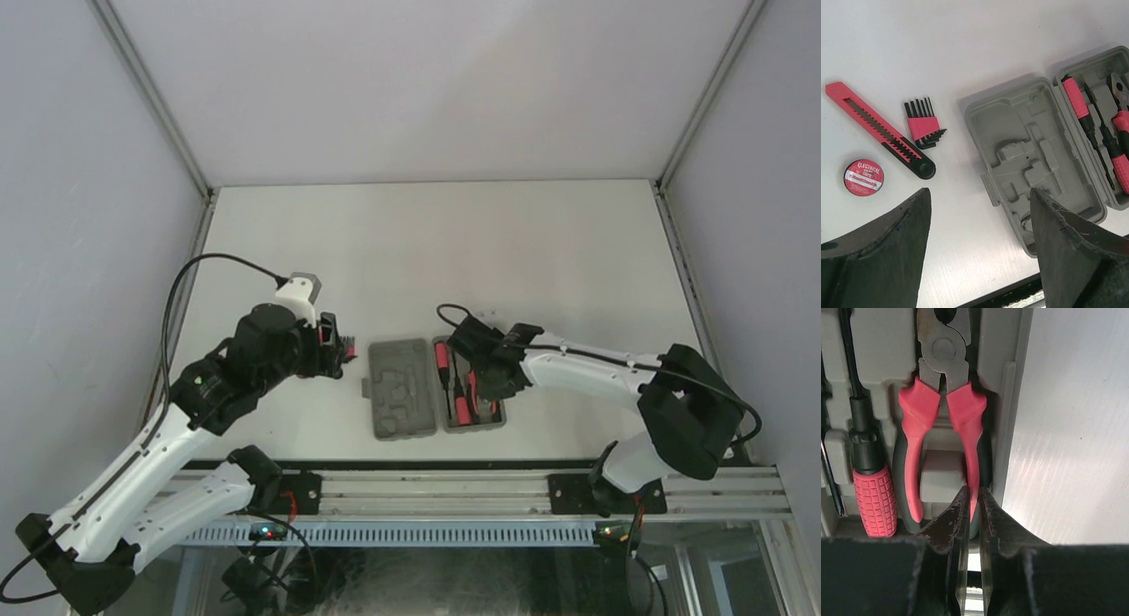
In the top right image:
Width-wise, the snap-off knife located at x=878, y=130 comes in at two centimetres.
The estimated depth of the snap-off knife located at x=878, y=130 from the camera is thirty-one centimetres.
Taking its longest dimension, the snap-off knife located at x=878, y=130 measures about sixteen centimetres.
